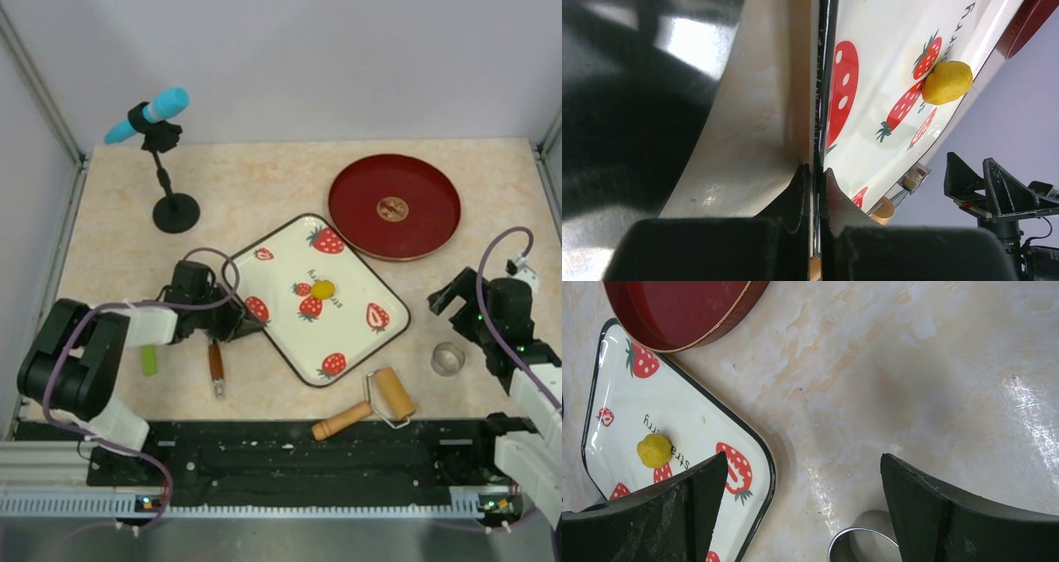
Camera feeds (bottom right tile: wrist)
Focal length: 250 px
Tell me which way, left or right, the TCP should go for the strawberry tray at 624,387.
Left.
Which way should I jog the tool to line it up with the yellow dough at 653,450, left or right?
Left.
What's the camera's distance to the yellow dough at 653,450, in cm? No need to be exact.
Approx. 29 centimeters.
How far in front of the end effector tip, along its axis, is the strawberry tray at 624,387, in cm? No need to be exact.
Approx. 20 centimeters.
